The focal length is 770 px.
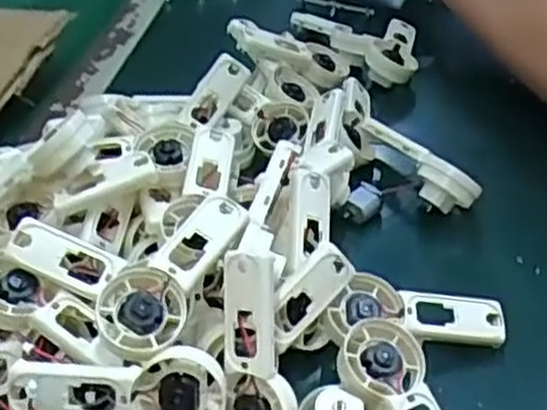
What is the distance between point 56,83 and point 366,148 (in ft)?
0.843

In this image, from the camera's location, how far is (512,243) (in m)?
0.453

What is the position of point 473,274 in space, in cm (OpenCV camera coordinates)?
(11.7, 4.1, 45.1)

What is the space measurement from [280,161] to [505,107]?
20.0cm

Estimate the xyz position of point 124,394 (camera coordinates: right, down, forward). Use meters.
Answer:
(-0.063, 0.081, 0.332)

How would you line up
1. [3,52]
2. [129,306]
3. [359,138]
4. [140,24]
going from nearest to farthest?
[129,306] < [359,138] < [3,52] < [140,24]

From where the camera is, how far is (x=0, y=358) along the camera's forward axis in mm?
363

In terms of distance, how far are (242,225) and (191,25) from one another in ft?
1.262

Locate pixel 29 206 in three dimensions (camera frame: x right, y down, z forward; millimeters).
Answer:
(-129, 1, 410)

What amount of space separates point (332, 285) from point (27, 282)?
147mm

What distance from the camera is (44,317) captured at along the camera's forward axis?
361 mm

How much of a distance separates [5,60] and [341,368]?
0.376m

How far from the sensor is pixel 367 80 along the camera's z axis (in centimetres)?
58.7

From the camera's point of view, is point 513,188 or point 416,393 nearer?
point 416,393

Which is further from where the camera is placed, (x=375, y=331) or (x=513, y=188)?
(x=513, y=188)

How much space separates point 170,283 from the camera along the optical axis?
14.12 inches

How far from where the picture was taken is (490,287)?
0.443m

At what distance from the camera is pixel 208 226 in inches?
14.74

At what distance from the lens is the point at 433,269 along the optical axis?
18.01 inches

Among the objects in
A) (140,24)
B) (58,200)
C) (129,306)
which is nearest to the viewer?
(129,306)

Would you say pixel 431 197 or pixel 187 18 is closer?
pixel 431 197

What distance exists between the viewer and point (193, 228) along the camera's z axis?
37.2 cm

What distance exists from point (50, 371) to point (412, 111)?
33.1 centimetres
